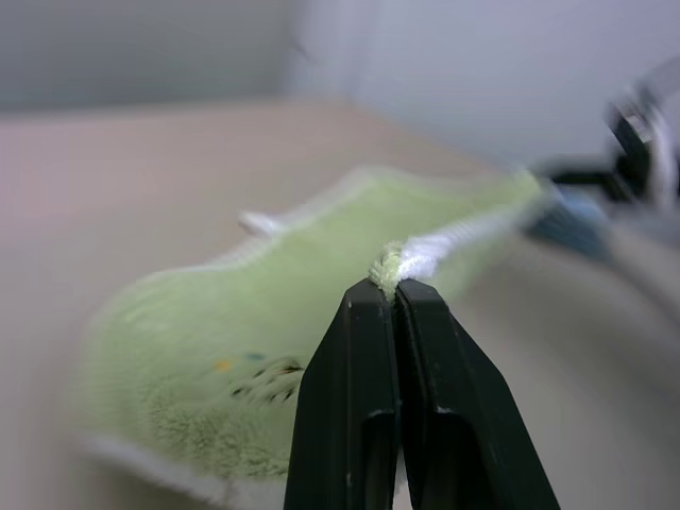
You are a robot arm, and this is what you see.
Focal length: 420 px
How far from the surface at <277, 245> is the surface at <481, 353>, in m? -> roughly 0.299 m
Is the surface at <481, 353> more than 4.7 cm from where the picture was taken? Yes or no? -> yes
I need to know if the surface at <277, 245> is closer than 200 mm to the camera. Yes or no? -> no
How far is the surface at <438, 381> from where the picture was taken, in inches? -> roughly 2.4 in
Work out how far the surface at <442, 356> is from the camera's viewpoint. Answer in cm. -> roughly 6.6 cm
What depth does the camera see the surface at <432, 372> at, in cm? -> roughly 6.3 cm
